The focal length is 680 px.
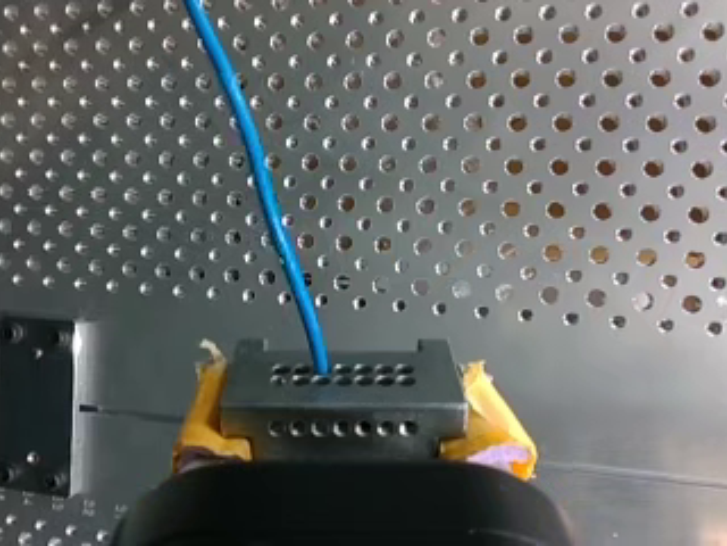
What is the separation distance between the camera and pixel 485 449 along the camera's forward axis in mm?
112

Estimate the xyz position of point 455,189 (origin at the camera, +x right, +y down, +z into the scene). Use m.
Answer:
(0.044, -0.040, 0.334)

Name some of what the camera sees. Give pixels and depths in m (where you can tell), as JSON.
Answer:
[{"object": "black plate", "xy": [39, 403], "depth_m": 0.376}, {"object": "blue cable", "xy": [266, 194]}, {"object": "perforated worktop", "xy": [550, 171], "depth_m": 0.325}]

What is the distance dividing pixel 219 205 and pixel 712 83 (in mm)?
240

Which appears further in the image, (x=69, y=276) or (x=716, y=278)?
(x=69, y=276)

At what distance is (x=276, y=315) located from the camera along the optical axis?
1.158 ft

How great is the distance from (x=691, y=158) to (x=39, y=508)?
0.386m

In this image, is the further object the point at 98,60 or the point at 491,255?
the point at 98,60

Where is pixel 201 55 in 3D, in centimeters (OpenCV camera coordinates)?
(-8.5, -11.3, 35.9)

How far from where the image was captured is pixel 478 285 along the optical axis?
332 millimetres

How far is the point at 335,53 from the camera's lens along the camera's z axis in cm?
34.5

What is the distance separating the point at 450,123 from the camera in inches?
13.13

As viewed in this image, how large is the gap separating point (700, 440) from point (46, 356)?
0.335 meters

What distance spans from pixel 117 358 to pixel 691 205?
0.298m

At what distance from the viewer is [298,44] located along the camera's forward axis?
348 millimetres

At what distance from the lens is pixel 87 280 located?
374 millimetres

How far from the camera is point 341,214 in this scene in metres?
0.345
